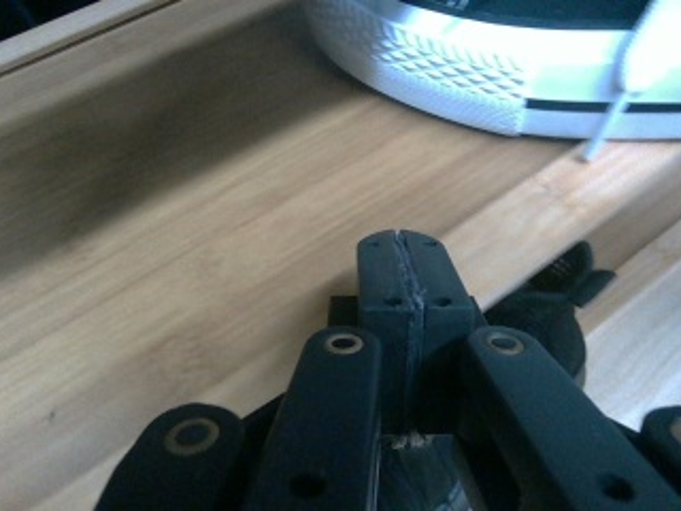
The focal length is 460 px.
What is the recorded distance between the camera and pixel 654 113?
0.12 metres

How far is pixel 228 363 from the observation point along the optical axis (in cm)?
11.6

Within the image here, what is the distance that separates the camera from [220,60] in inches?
7.54

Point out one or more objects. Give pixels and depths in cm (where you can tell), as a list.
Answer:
- wooden shelf board (147, 265): 13.8 cm
- blurred white lace (637, 64)

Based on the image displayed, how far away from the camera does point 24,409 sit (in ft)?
0.39

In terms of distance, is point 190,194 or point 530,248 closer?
point 530,248

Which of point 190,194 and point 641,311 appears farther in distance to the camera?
point 641,311

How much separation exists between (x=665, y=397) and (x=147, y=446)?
0.31 meters

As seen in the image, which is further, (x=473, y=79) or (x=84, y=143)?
(x=84, y=143)

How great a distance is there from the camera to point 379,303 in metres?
0.08

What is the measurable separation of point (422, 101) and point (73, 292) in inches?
4.79

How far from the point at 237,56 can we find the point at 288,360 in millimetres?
136

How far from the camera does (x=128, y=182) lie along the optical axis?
158mm

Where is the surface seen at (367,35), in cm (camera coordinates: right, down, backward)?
(0.9, -7.0, -14.6)

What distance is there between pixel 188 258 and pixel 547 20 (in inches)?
4.75

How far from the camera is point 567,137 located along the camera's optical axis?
136mm

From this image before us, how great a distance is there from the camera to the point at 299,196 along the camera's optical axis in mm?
144

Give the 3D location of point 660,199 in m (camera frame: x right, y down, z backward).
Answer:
(0.240, -0.042, -0.337)
